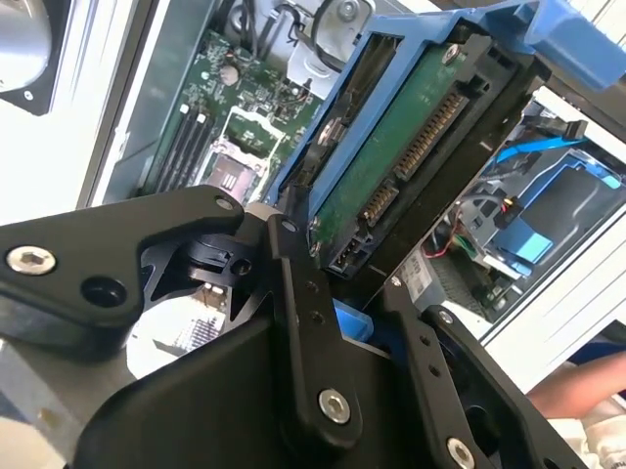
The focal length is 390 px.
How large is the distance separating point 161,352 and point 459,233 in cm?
36.0

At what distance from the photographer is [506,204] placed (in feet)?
0.931

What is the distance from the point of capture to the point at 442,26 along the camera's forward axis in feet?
0.329

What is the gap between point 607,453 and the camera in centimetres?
80.7

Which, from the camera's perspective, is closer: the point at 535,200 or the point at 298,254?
the point at 298,254

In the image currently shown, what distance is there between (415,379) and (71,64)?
53.0 cm

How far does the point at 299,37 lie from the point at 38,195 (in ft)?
1.399

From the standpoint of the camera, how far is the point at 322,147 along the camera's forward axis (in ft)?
0.518

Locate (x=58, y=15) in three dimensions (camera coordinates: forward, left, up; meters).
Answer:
(0.419, 0.279, 0.244)

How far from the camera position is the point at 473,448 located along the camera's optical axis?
0.228 ft

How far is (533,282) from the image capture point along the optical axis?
0.376 meters

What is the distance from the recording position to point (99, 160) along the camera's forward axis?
320mm

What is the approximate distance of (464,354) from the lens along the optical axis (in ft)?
0.333

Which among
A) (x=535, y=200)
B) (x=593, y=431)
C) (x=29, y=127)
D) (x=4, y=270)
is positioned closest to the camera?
(x=4, y=270)

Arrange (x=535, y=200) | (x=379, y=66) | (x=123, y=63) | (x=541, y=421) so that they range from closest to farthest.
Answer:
(x=541, y=421), (x=379, y=66), (x=123, y=63), (x=535, y=200)

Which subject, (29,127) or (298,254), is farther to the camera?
(29,127)

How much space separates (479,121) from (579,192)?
0.361 metres

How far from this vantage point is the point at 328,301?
86 millimetres

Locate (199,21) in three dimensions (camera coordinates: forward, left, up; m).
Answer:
(0.375, 0.112, 0.212)

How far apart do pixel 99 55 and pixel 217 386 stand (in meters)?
0.502

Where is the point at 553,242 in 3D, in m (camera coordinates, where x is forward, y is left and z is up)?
(0.370, -0.232, -0.005)

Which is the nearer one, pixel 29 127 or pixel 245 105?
pixel 245 105
